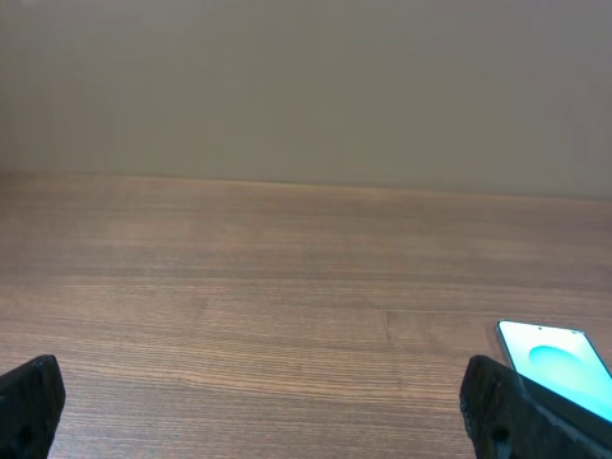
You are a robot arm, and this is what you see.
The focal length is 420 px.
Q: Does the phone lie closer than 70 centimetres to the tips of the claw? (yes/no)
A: yes
